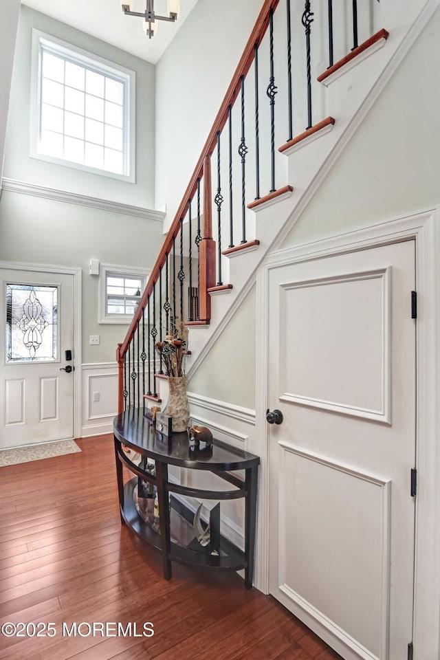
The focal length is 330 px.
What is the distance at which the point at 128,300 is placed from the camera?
464 cm

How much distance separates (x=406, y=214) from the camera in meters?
1.10

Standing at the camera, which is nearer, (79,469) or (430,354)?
(430,354)

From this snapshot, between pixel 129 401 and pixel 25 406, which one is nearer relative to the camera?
pixel 129 401

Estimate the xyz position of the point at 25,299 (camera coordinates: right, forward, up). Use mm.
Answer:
(-2331, 3922, 367)

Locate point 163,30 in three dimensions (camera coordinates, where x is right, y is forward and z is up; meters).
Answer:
(-0.77, 4.44, 4.07)

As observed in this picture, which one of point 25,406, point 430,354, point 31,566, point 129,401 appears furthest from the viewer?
point 25,406

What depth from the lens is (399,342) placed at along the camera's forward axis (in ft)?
3.69

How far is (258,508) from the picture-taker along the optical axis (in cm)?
170

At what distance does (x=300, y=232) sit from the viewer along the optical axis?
4.90ft

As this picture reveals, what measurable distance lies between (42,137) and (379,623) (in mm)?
5422

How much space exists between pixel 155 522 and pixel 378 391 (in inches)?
66.1

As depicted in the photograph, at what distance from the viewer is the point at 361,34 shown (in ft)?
6.69

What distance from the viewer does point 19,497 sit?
2.71 metres

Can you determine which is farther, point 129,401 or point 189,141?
point 189,141

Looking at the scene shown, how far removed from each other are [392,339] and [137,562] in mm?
1894

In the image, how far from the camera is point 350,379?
50.6 inches

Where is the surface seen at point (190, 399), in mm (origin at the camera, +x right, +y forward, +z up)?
(-210, 2293, -485)

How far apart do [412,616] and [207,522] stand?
1.23 m

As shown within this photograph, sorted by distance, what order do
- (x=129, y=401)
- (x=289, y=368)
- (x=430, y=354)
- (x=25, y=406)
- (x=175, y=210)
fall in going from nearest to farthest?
(x=430, y=354), (x=289, y=368), (x=129, y=401), (x=25, y=406), (x=175, y=210)

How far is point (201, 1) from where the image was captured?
3.92 meters

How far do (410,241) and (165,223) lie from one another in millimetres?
4212

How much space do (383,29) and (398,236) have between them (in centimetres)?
73
